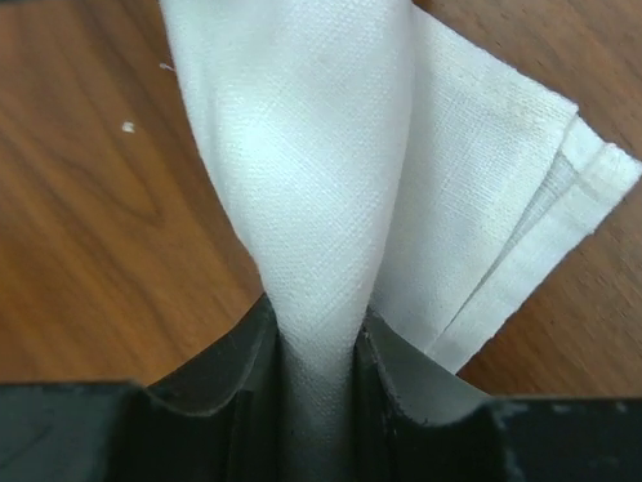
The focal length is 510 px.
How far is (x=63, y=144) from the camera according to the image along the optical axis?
187 millimetres

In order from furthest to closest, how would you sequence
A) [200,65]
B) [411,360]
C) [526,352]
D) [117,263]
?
[117,263] > [526,352] > [200,65] > [411,360]

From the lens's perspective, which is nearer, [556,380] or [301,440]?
[301,440]

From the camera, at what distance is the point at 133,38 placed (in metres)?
0.165

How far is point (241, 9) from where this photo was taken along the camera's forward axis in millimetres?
106

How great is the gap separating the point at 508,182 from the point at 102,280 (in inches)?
5.86

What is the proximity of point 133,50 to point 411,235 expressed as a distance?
0.359 ft

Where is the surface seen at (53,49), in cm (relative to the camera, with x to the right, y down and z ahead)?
(-9.6, -6.8, 17.9)

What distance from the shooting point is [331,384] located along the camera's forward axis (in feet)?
0.356

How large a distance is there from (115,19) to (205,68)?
0.076 m

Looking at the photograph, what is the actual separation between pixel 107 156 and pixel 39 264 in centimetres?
6.1

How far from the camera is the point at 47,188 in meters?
0.195

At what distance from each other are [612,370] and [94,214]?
174mm

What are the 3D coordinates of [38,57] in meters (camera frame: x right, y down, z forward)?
(-0.103, -0.067, 0.183)

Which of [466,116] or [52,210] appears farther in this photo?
[52,210]

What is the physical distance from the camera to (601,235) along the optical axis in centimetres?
12.2

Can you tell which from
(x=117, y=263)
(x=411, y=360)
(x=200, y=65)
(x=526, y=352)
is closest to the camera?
(x=411, y=360)

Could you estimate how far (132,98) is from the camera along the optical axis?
0.170m

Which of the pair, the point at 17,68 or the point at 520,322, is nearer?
the point at 520,322

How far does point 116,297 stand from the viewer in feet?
0.629

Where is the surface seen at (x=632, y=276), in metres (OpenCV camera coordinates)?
(0.075, 0.009, 0.122)

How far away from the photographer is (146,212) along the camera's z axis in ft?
0.582

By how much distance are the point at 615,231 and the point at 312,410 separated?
83mm
